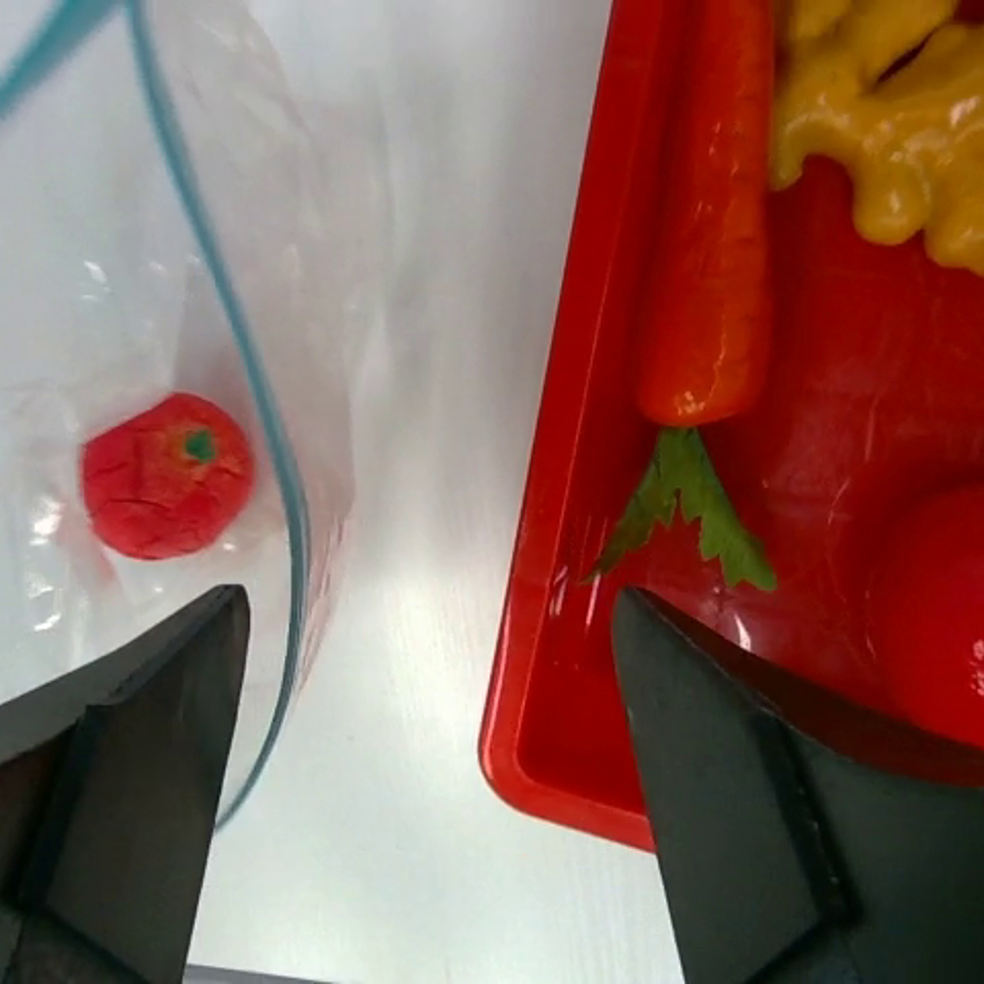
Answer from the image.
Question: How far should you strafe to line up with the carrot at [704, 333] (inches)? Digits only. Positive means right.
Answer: +3.3

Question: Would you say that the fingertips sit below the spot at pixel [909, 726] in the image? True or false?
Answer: False

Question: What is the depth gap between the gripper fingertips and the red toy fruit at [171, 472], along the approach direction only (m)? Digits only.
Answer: 0.110

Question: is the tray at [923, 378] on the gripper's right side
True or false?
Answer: True

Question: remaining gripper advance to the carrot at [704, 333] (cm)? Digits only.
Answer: 11.3

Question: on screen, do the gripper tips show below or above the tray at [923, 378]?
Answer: Below

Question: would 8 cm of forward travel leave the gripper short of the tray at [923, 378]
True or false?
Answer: True

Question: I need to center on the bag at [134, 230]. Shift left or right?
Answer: left

